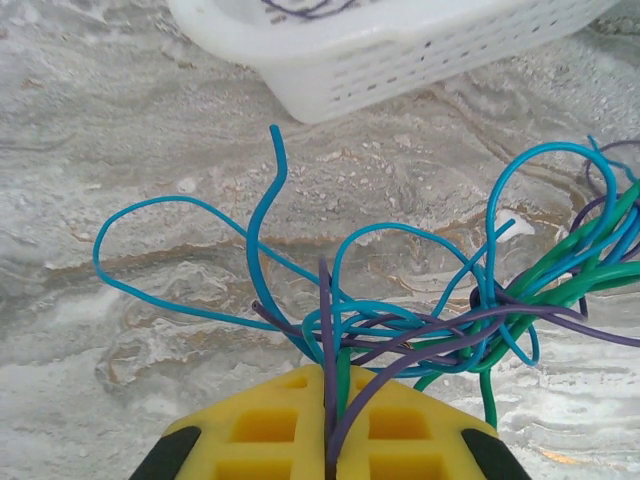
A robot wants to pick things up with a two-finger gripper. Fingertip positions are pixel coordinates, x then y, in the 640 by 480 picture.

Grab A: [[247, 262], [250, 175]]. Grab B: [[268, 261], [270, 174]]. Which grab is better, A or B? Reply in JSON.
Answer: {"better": "B", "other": "slips"}

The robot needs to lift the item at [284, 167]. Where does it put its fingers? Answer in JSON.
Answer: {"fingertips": [[220, 207], [319, 201]]}

